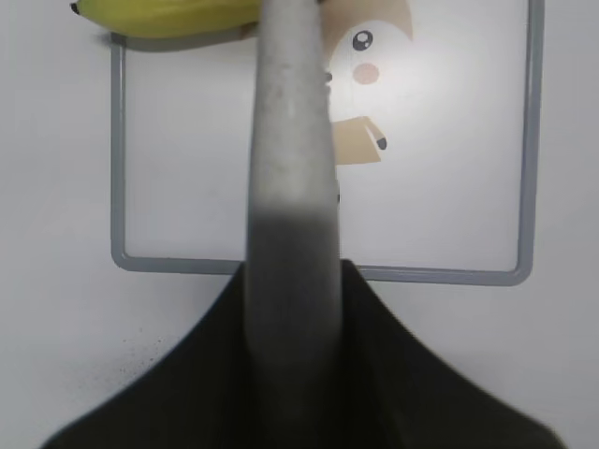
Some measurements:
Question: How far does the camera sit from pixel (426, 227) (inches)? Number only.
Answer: 9.4

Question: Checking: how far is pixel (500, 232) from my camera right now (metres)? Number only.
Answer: 0.235

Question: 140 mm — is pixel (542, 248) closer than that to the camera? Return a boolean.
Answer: false

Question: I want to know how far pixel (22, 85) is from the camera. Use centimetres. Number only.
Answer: 25.7

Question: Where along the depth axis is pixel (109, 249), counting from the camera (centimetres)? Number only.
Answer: 25.9

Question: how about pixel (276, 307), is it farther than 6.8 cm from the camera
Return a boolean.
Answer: true

